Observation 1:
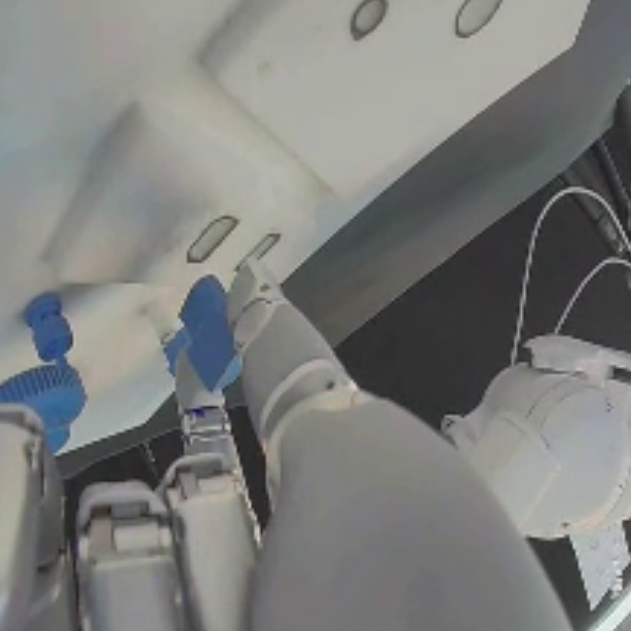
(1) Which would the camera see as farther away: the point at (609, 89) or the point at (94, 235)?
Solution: point at (609, 89)
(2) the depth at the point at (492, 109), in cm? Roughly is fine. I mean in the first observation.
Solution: 22
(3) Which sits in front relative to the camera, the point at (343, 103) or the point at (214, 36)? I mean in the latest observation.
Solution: point at (214, 36)
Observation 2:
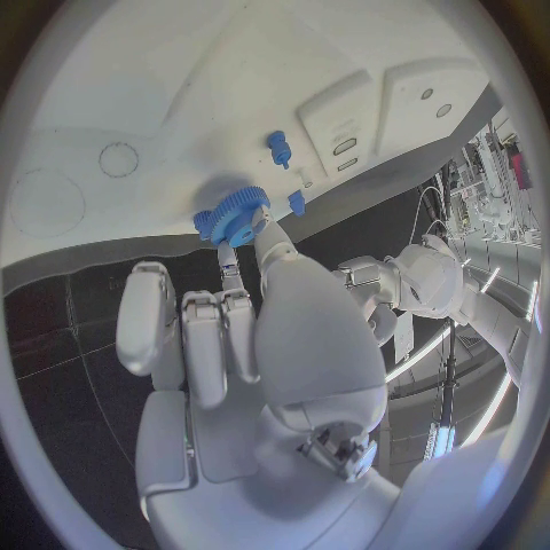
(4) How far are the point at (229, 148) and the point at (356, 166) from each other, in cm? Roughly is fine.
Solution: 16
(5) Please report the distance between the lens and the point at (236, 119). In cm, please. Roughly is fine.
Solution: 7
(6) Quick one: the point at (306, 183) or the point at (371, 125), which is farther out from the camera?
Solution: point at (306, 183)
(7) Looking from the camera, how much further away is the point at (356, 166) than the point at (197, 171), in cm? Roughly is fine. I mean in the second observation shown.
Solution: 6
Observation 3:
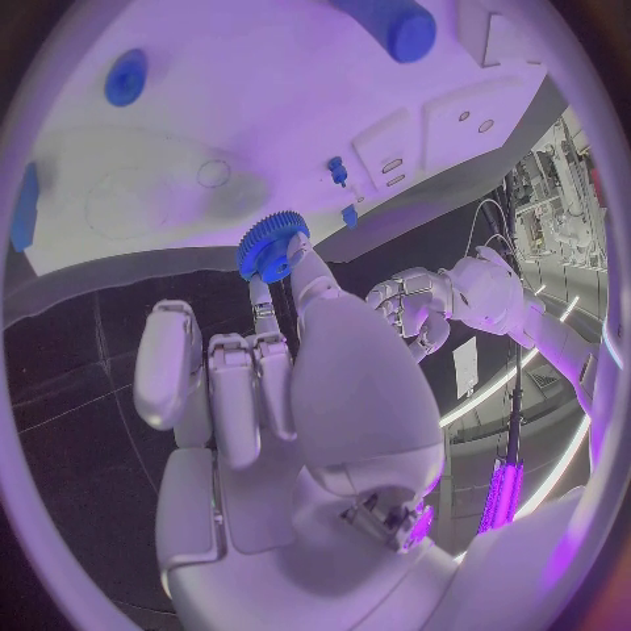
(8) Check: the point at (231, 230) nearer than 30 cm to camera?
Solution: Yes.
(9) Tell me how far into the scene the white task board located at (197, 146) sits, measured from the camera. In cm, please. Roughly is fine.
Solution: 7
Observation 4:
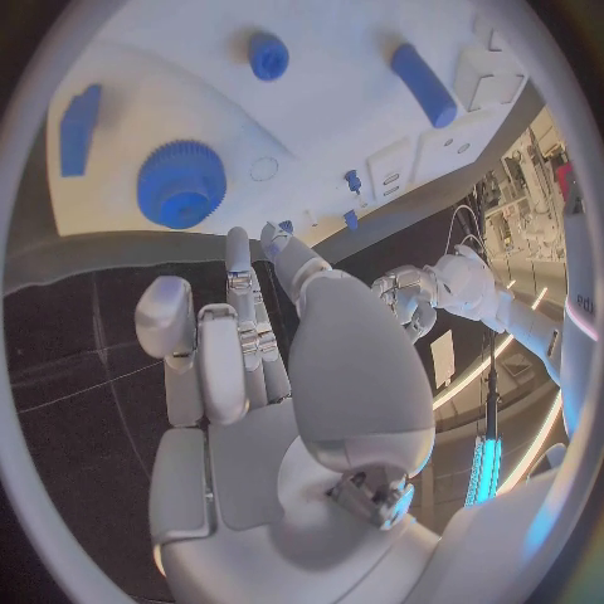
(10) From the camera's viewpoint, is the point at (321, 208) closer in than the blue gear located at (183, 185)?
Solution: No.
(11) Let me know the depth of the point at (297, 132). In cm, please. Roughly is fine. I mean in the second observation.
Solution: 10
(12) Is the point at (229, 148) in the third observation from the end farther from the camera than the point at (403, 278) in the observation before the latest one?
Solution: No.
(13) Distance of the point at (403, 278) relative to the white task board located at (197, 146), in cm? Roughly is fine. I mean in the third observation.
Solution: 26
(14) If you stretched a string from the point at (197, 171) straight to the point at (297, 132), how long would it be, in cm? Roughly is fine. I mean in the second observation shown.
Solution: 8
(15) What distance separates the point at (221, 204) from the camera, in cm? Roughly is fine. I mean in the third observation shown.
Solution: 13
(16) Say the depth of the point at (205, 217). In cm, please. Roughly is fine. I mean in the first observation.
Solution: 14
